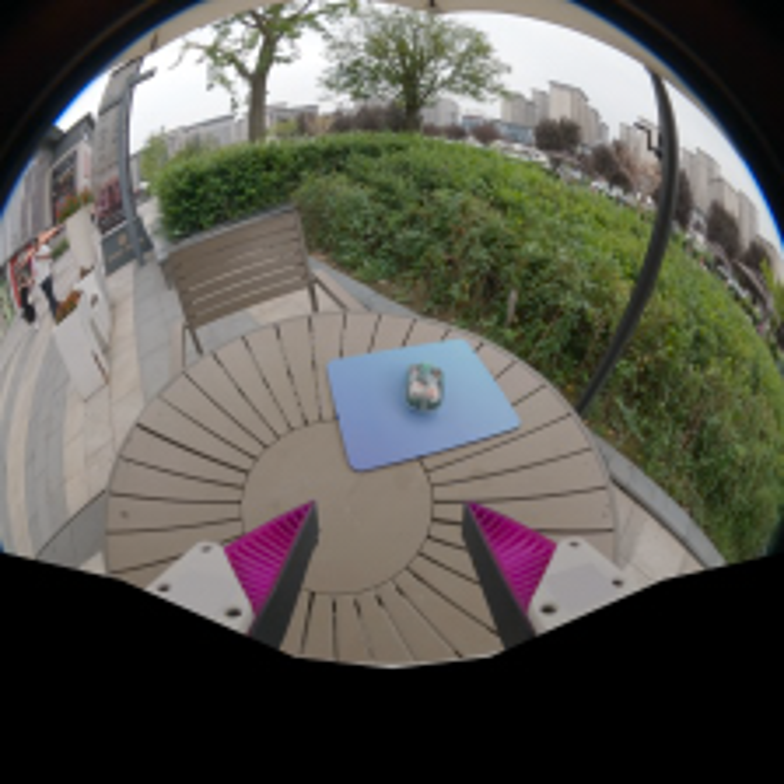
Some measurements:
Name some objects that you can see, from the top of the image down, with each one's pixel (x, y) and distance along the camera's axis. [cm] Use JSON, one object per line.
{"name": "brown slatted chair", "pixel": [236, 267], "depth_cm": 86.1}
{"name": "small glass jar", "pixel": [425, 390], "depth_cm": 44.0}
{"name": "blue mouse pad", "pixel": [376, 428], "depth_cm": 42.6}

